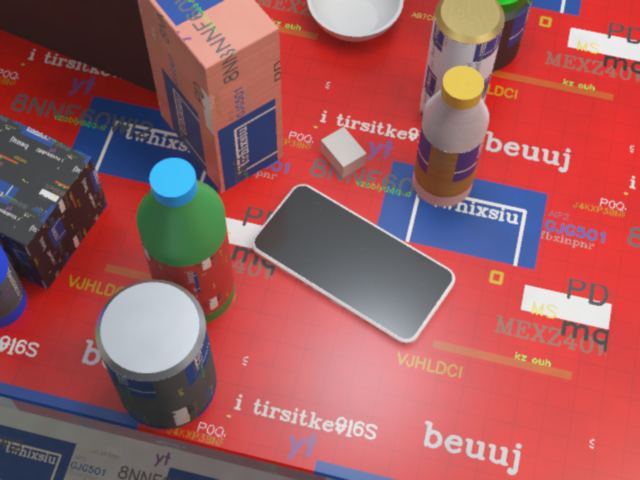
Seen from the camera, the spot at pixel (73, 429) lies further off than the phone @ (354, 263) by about 59.0 cm.
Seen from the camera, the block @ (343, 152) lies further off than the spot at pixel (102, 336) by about 17.9 cm.
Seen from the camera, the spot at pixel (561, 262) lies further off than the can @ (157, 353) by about 15.8 cm.
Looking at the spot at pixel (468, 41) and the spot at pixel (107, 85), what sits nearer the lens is the spot at pixel (468, 41).
